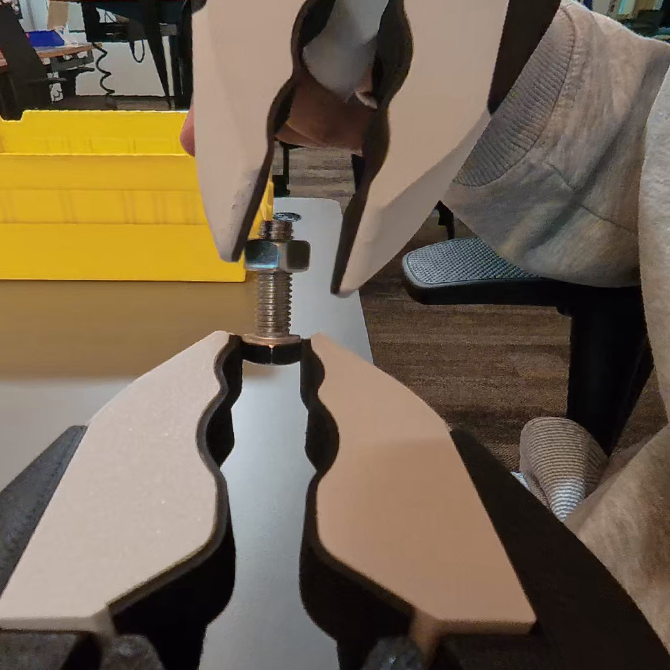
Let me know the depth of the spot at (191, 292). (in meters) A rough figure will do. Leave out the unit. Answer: 0.41
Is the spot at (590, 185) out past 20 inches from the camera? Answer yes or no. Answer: no
